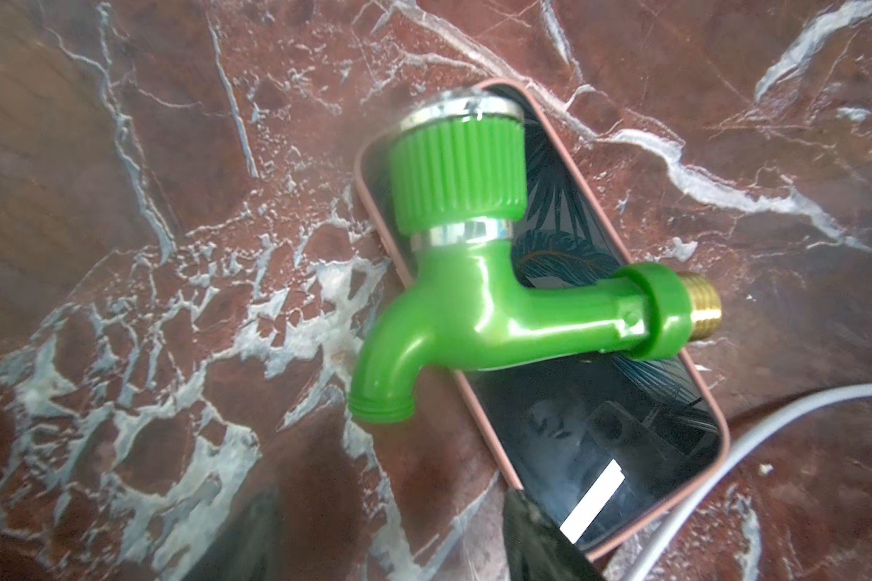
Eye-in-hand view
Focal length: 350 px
[request] Is the green nozzle at 468,321 on the left or right of the gripper as seen in the photo?
1: left
2: right
[reply] 2
[request] how do i move the hand so it points straight at the pink-cased phone, left/right and up/down
1: 0 mm to the left / 50 mm up
2: 0 mm to the left / 50 mm down
[reply] 1
[request] how much up/down does the arm need to go, in the gripper's own frame, to face the green nozzle at 468,321 straight on
1: 41 mm up
2: 41 mm down
[reply] 1
